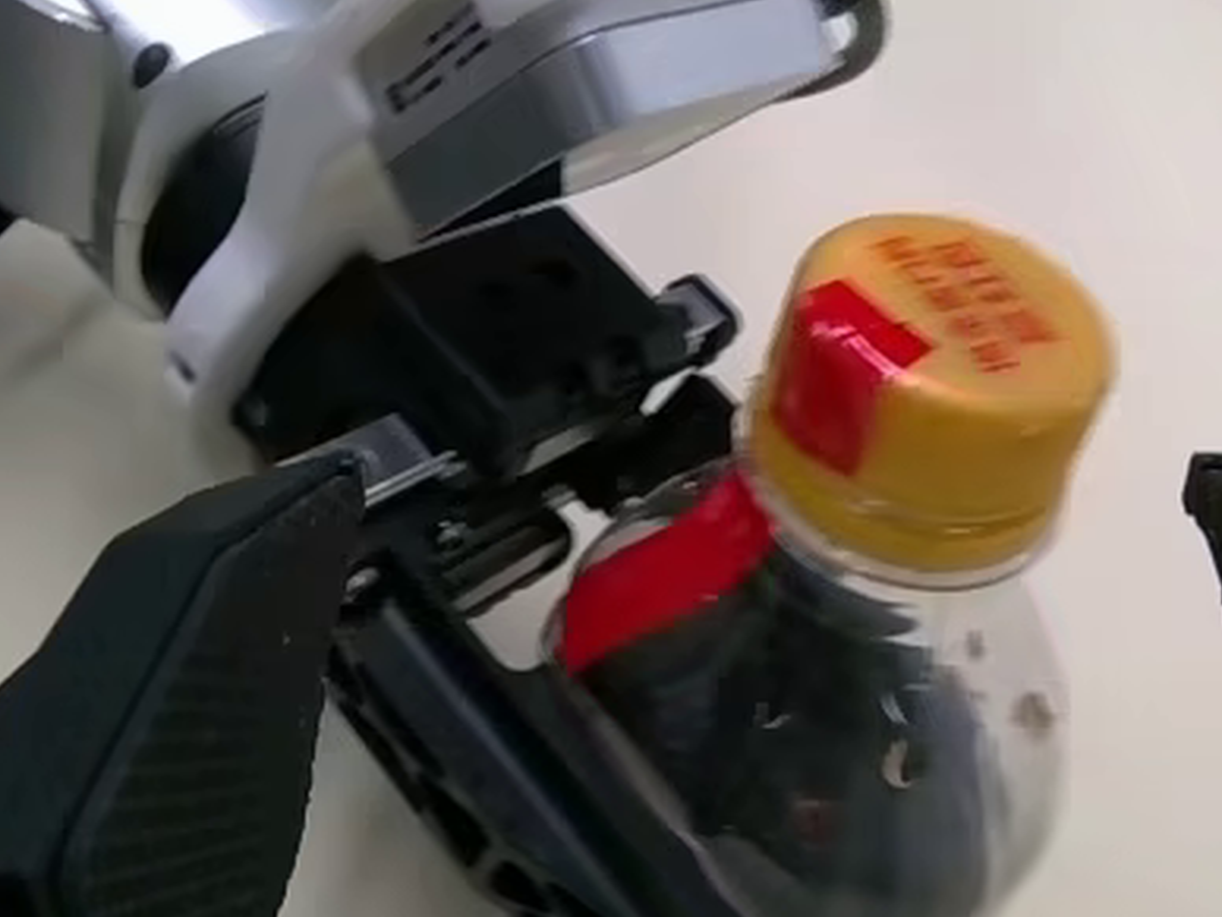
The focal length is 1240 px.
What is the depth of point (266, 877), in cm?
7.7
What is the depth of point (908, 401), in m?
0.10
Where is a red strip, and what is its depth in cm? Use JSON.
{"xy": [637, 594], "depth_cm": 13.5}
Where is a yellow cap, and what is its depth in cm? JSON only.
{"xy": [936, 360], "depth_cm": 10.3}
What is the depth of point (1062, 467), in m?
0.11
